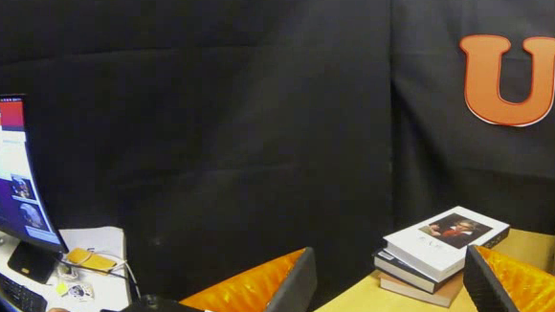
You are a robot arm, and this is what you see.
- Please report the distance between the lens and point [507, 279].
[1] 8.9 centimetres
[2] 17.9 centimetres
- [1]
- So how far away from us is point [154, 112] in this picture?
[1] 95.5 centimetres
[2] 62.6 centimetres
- [2]
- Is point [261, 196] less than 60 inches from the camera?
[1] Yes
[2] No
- [1]
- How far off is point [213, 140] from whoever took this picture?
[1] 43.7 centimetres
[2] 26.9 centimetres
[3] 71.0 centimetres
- [3]
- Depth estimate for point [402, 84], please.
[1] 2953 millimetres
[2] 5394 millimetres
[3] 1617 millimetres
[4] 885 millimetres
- [4]
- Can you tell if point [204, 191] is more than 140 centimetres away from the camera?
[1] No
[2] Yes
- [1]
